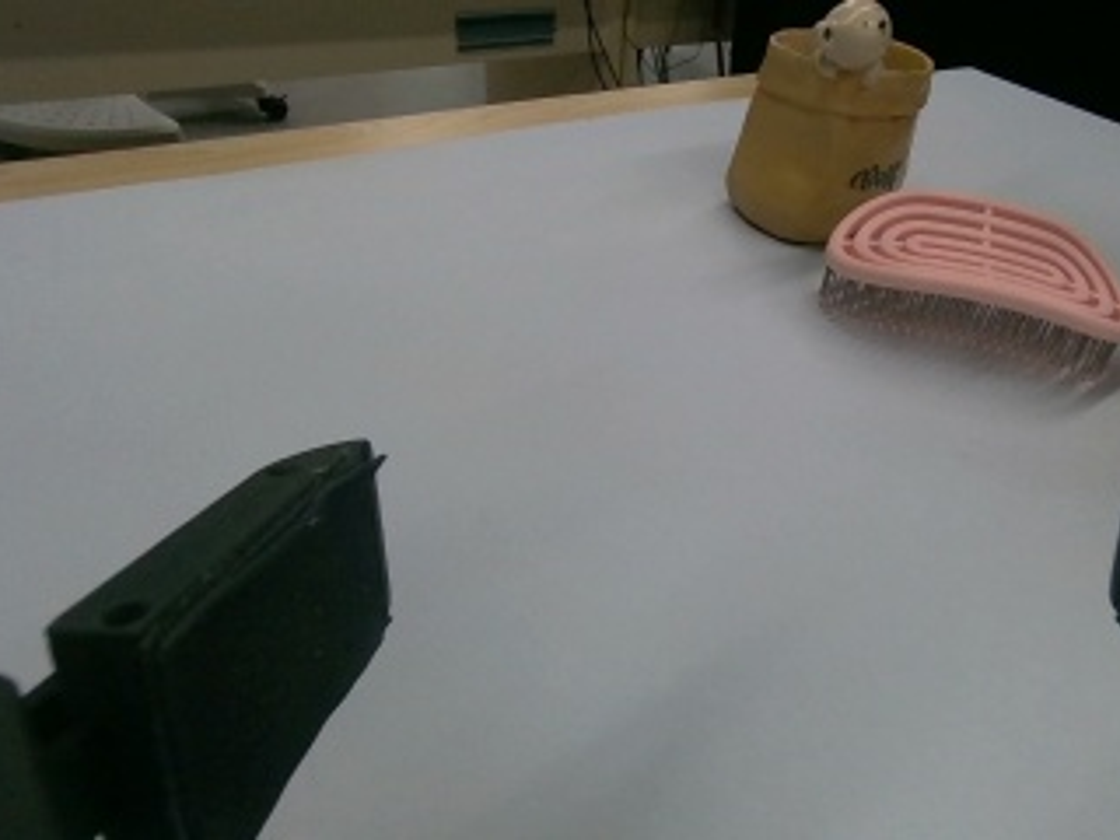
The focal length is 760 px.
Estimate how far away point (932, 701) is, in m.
0.178
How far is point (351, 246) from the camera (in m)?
0.305
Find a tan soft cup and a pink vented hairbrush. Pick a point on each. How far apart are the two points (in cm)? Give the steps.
Tan soft cup: pixel (820, 155), depth ~ 32.5 cm
Pink vented hairbrush: pixel (960, 271), depth ~ 28.8 cm
Difference across the image ~ 7.3 cm
Depth difference = 32.5 - 28.8 = 3.7 cm
Distance = sqrt(difference across the image**2 + depth difference**2) = sqrt(7.3**2 + 3.7**2) = 8.2 cm
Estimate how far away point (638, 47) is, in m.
1.661
